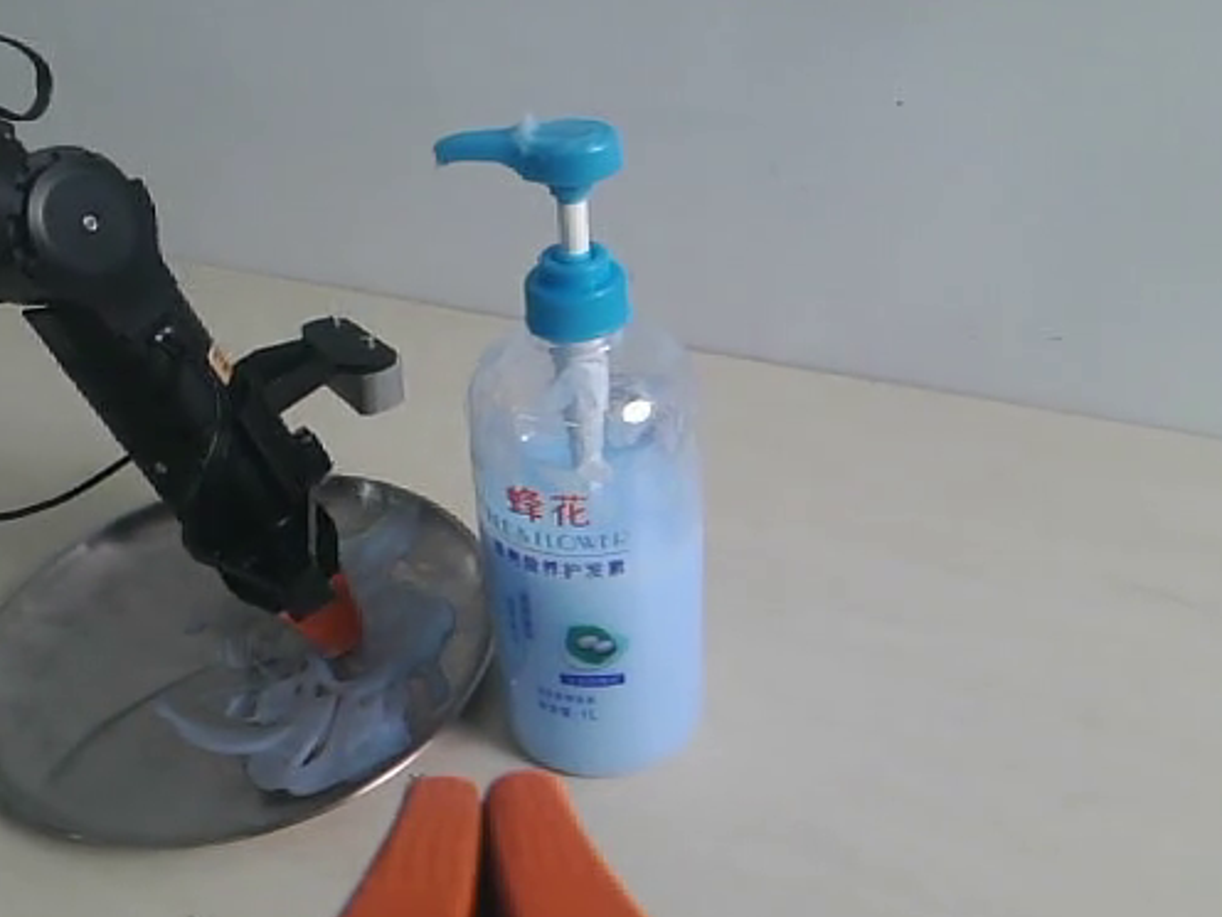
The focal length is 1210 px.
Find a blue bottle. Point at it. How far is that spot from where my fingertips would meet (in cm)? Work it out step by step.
Where the fingertips would meet: pixel (483, 877), depth ≈ 12.0 cm
Blue bottle: pixel (582, 400), depth ≈ 41.7 cm
Ahead = object depth - fingertip depth = 41.7 - 12.0 = 29.7 cm
Right of the fingertips ≈ 3.8 cm
Down from the fingertips ≈ -8.0 cm
Total distance = √(ahead² + right² + down²) = √(29.7² + 3.8² + (-8.0)²) = 31.0 cm
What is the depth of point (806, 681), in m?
0.541
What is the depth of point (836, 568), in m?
0.597
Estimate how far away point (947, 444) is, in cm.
66.5
